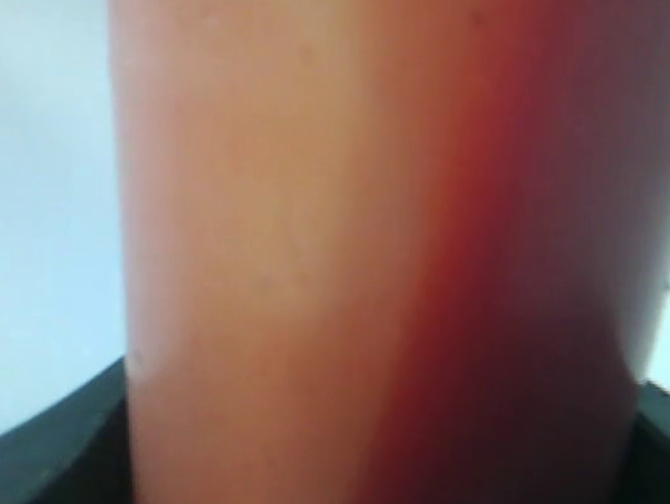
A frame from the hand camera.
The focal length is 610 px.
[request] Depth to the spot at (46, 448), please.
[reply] The depth of the spot at (46, 448) is 7.9 centimetres.
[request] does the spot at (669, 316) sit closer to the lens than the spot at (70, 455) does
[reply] no
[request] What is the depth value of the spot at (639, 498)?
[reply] The spot at (639, 498) appears at a camera distance of 8.7 centimetres.
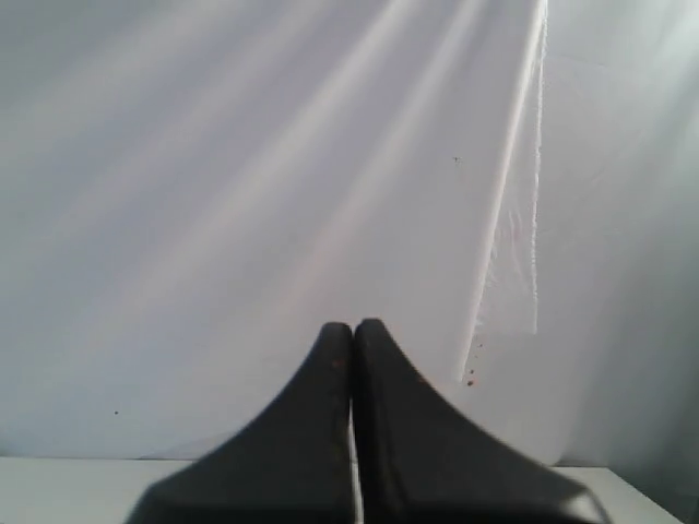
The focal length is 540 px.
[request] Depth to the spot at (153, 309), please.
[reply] The depth of the spot at (153, 309) is 63.3 centimetres.
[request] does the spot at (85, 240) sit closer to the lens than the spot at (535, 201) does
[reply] yes
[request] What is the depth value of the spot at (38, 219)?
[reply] The spot at (38, 219) appears at a camera distance of 56.5 centimetres.
